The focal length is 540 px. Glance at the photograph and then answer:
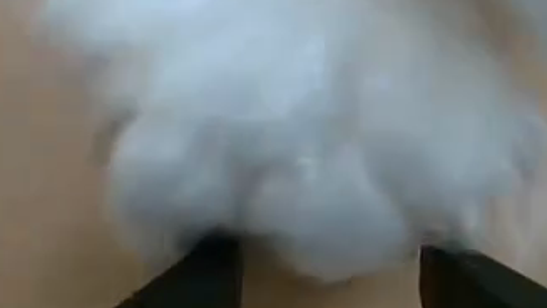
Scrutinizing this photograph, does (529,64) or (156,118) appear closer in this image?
(156,118)

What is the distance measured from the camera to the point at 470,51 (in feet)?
0.402

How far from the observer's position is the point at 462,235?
11.2 centimetres

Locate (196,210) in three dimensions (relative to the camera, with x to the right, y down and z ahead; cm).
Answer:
(-1.4, 1.0, 10.1)

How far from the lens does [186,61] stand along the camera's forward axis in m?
0.102

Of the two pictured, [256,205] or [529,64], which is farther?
[529,64]

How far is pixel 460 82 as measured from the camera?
0.379 ft

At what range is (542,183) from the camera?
0.422ft

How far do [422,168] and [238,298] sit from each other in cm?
4.3

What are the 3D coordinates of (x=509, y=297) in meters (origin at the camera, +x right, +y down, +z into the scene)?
(0.033, 0.020, 0.076)

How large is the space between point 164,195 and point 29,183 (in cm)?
2.8

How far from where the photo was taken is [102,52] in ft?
0.349

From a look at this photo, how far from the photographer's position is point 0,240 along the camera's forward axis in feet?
0.342

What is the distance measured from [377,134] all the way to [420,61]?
0.064 feet

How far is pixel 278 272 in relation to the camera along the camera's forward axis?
0.115 meters

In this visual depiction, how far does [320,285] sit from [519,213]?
0.165 feet

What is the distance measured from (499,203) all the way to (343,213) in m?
0.042

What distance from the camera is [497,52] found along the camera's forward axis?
0.419 ft

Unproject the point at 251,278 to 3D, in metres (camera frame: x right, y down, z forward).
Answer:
(-0.005, 0.026, 0.114)
